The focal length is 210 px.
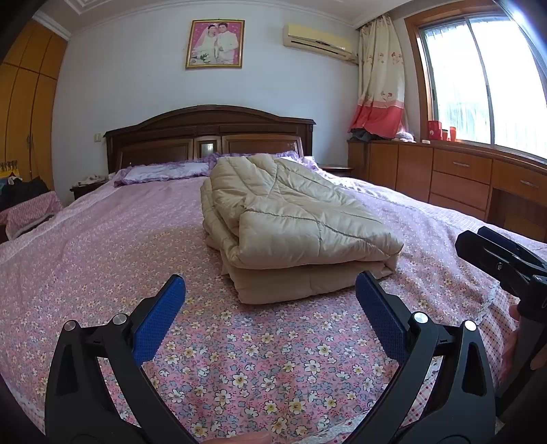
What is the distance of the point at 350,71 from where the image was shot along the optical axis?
1.912m

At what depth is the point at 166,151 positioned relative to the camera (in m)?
1.616

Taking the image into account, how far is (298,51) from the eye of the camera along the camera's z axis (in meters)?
1.713

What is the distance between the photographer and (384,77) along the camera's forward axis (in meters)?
1.576

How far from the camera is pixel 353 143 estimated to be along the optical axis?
209.3 cm

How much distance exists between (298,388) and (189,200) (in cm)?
66.3

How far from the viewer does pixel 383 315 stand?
0.073 m

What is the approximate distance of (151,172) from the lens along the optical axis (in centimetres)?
133.6

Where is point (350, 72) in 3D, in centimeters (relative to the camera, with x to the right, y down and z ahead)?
(96.4, -174.0, 191.6)

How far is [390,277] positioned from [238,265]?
191 mm

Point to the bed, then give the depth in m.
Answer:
[102,246], 0.308 m

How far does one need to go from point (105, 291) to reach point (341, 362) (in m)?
0.253

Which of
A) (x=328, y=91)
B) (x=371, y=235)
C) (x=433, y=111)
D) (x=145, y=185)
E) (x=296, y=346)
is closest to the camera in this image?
(x=296, y=346)

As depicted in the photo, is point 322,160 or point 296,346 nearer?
point 296,346

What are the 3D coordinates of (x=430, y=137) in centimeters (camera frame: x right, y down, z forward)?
(155.5, -78.0, 145.3)

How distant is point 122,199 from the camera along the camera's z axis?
759 mm

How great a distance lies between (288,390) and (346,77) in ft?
8.820
